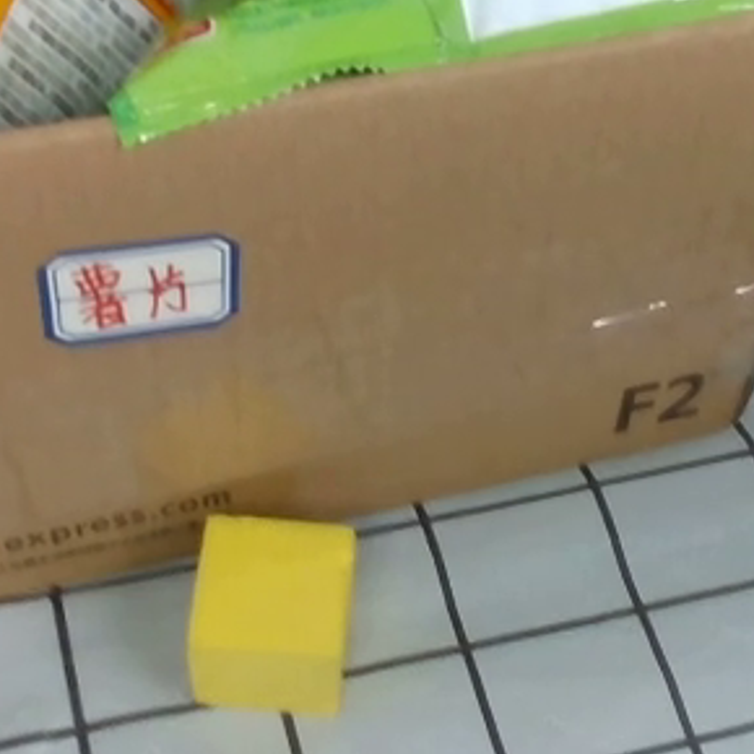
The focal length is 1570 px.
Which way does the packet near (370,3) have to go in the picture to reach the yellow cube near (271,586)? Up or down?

down

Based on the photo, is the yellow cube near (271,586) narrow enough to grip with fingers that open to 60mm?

yes

